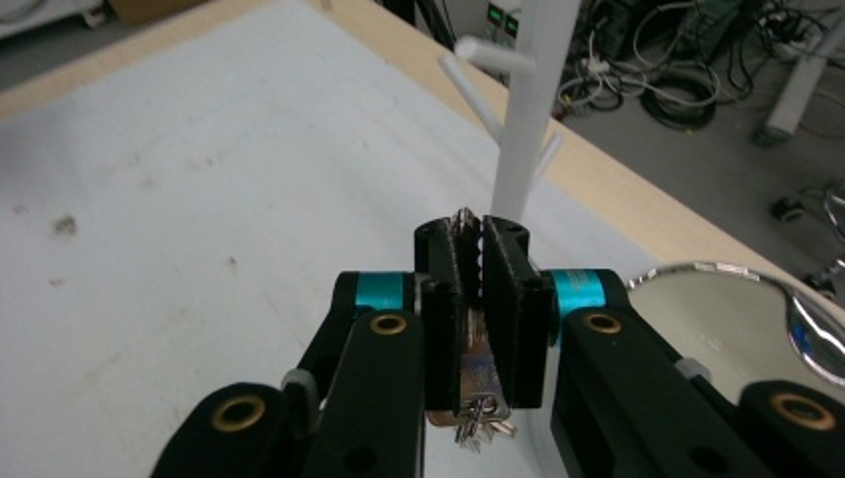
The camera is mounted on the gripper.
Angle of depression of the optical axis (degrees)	58
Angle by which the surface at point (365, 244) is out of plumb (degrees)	90
